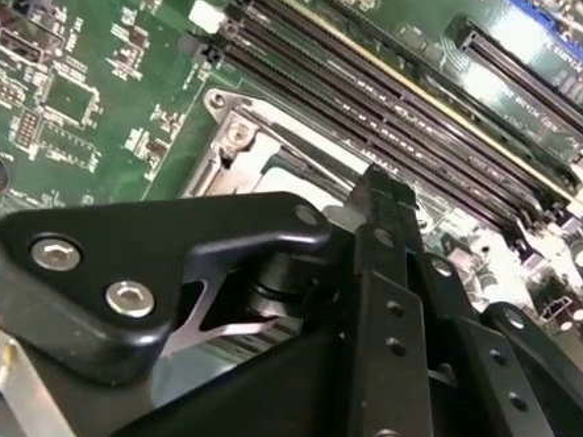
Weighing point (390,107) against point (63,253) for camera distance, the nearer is point (63,253).
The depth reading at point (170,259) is 84 mm.
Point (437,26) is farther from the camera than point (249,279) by 64 mm.
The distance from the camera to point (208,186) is 206 mm.
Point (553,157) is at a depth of 192 mm.
